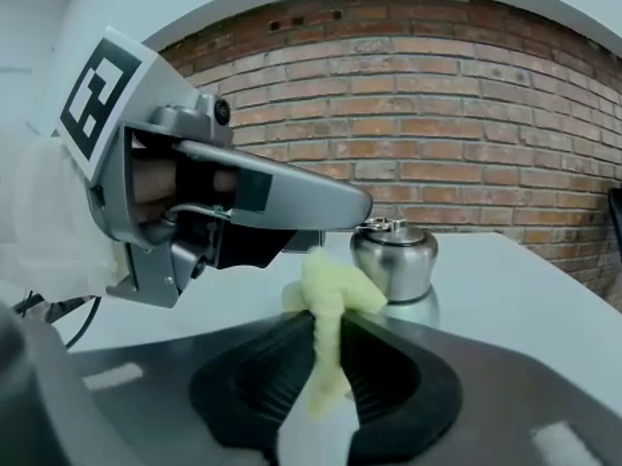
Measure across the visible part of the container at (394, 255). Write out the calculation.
Physical size ≈ 5.7 cm
Edges: (368, 220), (431, 290)
Apparent size = sqrt((431 - 368)^2 + (290 - 220)^2) = 94 px
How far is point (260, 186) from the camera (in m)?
0.089
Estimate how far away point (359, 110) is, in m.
0.511
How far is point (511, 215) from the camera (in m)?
0.487
